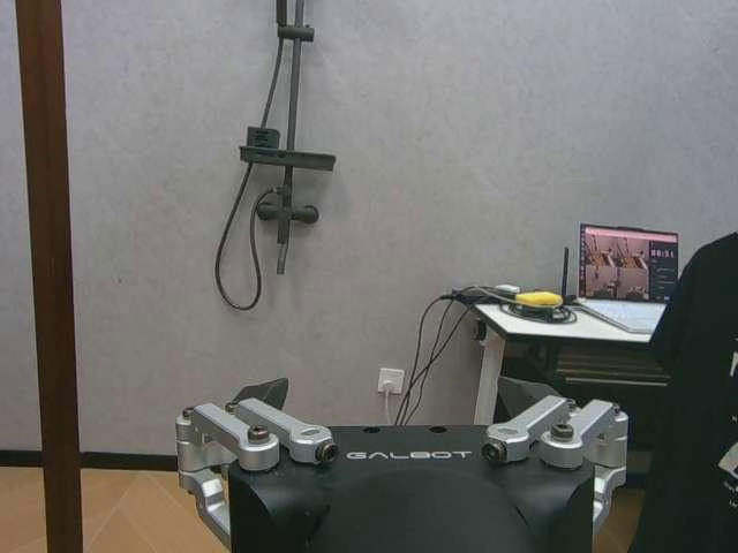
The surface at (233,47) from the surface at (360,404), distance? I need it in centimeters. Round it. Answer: 122 cm
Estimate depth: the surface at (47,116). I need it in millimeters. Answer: 631 mm
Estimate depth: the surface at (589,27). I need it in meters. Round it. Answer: 1.43 m
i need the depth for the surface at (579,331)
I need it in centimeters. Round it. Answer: 112 cm
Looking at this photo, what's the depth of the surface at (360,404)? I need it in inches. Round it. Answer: 63 in
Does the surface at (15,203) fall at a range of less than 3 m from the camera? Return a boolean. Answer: True
